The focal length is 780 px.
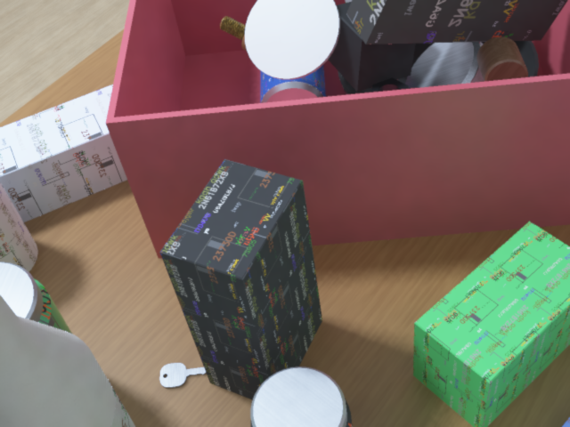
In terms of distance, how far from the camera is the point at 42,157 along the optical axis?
0.73 metres

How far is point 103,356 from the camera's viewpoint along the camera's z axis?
65.6 centimetres

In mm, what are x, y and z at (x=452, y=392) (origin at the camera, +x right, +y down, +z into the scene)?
(123, 132, 571)

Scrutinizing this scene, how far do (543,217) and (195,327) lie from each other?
326 millimetres

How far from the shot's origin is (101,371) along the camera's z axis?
0.44 meters

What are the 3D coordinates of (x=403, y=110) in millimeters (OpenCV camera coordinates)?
(89, -77, 585)

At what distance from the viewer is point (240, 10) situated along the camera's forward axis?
86.1 centimetres

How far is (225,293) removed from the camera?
0.50m

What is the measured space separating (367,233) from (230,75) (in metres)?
0.28

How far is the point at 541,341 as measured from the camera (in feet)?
1.80

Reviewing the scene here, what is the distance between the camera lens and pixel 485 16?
0.64 meters

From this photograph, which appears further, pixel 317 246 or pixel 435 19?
pixel 317 246

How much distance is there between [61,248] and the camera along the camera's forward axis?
73.9 cm

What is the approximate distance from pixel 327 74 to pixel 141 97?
25.1cm

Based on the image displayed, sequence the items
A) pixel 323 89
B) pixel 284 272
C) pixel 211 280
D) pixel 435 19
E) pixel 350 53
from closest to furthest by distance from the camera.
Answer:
pixel 211 280
pixel 284 272
pixel 435 19
pixel 350 53
pixel 323 89

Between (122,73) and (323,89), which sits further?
(323,89)

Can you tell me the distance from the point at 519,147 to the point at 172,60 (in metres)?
0.39

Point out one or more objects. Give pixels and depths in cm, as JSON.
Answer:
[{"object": "key", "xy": [177, 374], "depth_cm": 63.2}, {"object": "coaster", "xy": [291, 36], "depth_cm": 69.1}, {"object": "box", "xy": [246, 276], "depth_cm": 47.8}, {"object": "cylinder", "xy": [500, 60], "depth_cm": 60.8}]
